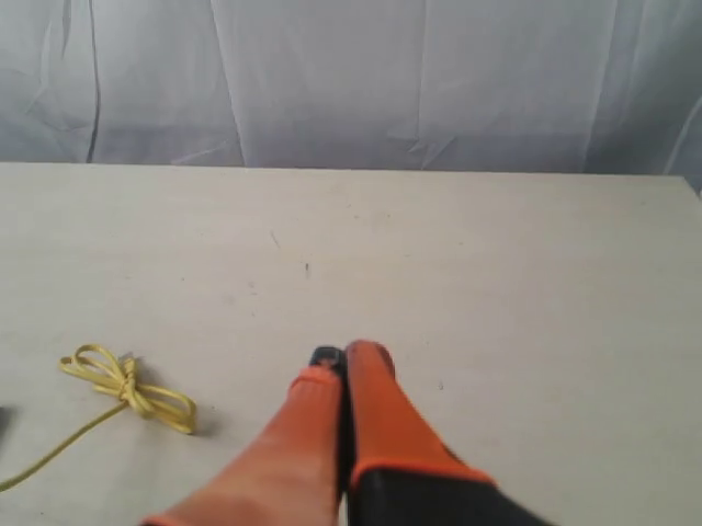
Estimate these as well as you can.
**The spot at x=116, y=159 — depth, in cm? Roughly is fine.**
79cm

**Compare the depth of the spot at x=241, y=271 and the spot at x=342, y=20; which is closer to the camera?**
The spot at x=241, y=271

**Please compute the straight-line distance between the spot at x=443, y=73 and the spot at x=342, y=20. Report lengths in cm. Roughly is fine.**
14cm

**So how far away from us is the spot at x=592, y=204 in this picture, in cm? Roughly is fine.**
63cm

